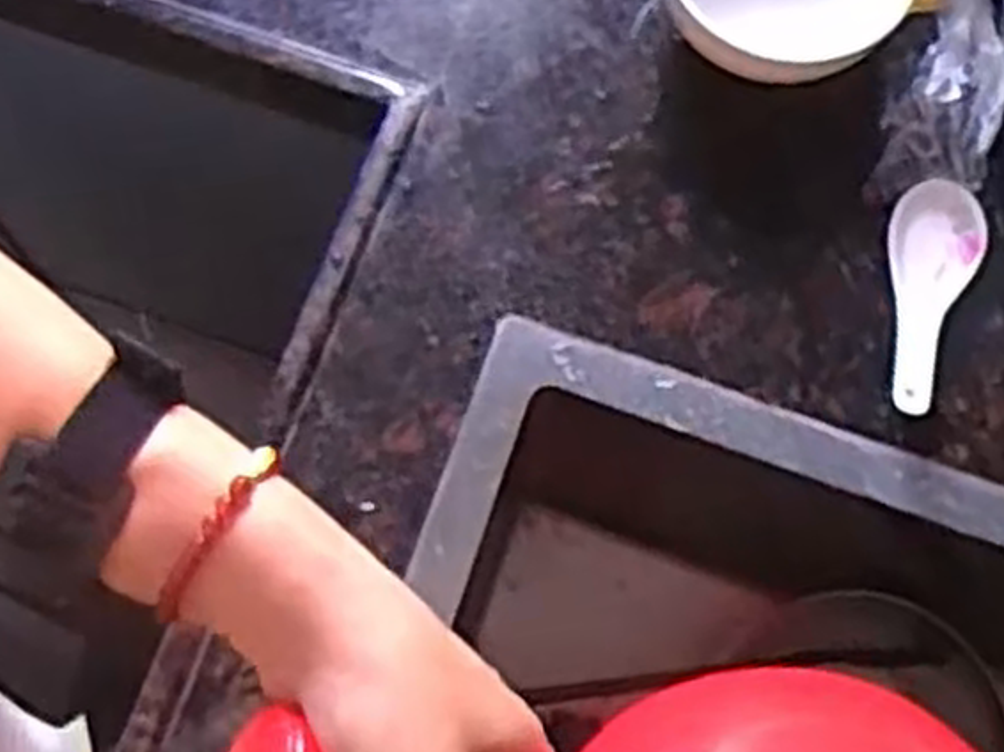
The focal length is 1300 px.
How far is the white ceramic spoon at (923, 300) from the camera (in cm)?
54.4
